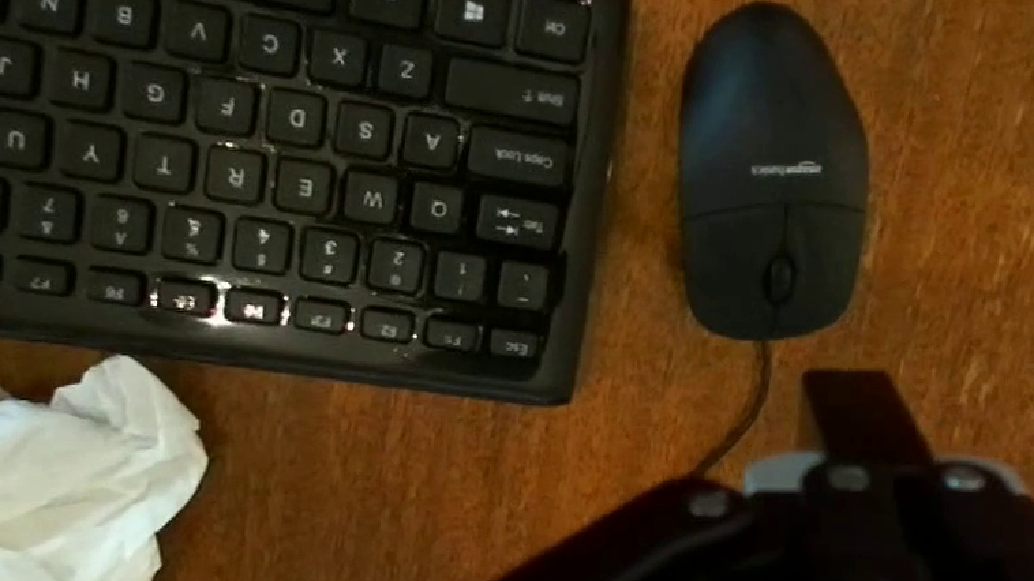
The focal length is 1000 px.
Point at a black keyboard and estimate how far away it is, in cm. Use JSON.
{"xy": [201, 108], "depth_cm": 28.0}
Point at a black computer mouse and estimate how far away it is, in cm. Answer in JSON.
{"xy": [771, 146], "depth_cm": 30.1}
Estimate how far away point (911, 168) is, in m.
0.339
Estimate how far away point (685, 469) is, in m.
0.351
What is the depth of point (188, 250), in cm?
28.5
